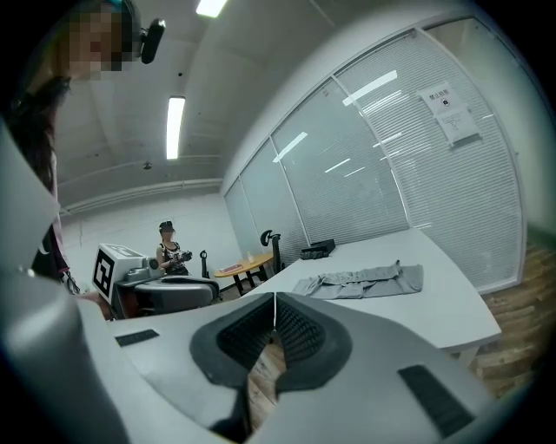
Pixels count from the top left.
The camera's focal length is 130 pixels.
farther-by the spot at pixel <195, 228> vs the spot at pixel <287, 164> (inches):
45.1
the spot at pixel <198, 176> camera distance (inches):
110.5
estimated 3D distance, the spot at pixel <363, 205> to the spot at pixel <195, 228> (inches):
121.3
farthest of the spot at pixel <381, 244> and the spot at pixel <334, 130>:
spot at pixel <334, 130>
the spot at pixel <363, 205> distance from viewpoint (inches):
40.3
camera range to the spot at pixel <365, 241> (inches):
37.7
